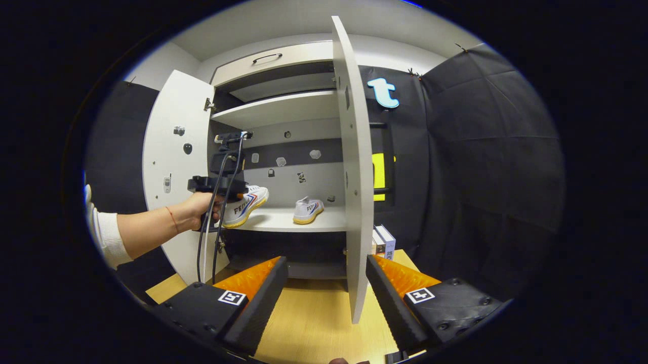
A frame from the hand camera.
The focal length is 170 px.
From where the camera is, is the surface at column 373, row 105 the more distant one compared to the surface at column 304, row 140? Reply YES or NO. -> YES
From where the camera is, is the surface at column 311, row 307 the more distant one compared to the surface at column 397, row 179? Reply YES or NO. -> NO
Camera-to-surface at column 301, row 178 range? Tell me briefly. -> 722 millimeters, roughly.
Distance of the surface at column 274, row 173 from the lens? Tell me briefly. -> Maybe 730 millimeters.
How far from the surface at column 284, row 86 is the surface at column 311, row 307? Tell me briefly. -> Around 1002 millimeters.
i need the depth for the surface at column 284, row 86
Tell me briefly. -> 575 millimeters from the camera.
